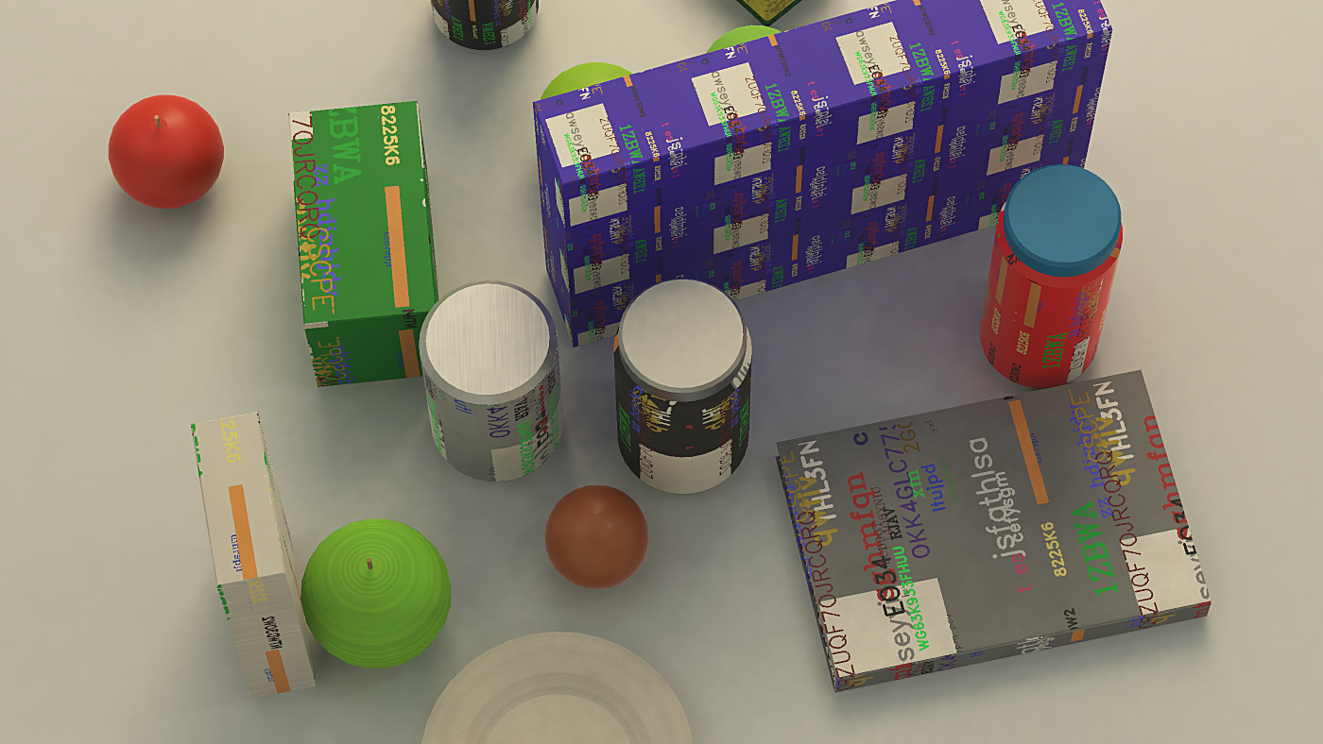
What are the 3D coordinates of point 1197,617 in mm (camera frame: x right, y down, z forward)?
(293, 134, 1949)

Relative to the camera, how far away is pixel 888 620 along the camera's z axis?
1.929 meters

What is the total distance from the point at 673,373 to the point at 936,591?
198 mm

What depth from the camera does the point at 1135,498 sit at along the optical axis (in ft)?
6.426

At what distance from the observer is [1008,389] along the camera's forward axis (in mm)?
2010

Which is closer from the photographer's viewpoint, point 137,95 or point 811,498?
point 811,498

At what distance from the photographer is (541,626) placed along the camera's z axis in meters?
1.951

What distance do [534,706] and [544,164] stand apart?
0.960ft

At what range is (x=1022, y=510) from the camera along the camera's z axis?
6.418 feet

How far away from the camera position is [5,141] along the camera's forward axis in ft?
6.837

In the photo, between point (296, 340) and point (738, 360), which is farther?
point (296, 340)

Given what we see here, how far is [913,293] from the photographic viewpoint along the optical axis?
2.037 m

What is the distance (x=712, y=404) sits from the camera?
6.173ft

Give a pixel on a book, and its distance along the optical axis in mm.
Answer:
[990, 531], 1951 mm

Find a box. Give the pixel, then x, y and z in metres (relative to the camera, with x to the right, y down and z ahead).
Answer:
(252,554), at (-0.206, 0.092, 1.795)

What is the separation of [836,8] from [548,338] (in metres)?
0.335

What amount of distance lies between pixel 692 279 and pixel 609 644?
0.672 ft

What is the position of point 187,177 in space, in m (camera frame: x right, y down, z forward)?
(-0.268, -0.111, 2.022)
